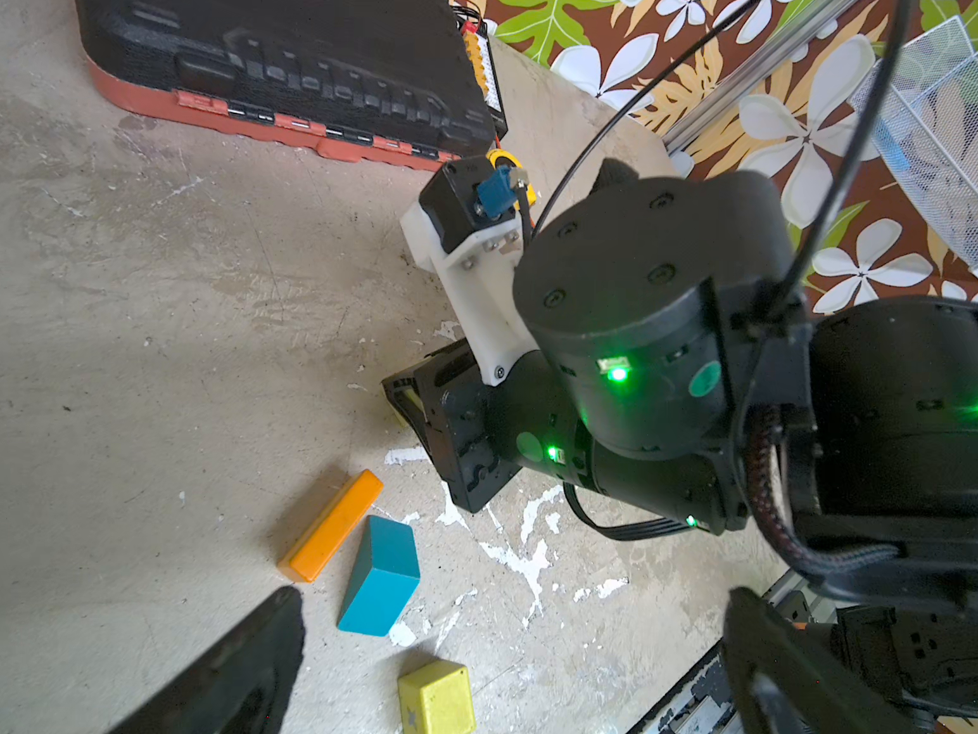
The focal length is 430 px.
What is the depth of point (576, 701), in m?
0.31
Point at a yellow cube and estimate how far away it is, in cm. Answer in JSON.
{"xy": [434, 689], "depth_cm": 22.6}
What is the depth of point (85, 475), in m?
0.19
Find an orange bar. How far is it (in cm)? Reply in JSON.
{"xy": [320, 542], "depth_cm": 21.5}
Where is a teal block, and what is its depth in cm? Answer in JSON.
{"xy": [383, 584], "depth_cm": 23.2}
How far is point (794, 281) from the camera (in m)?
0.09
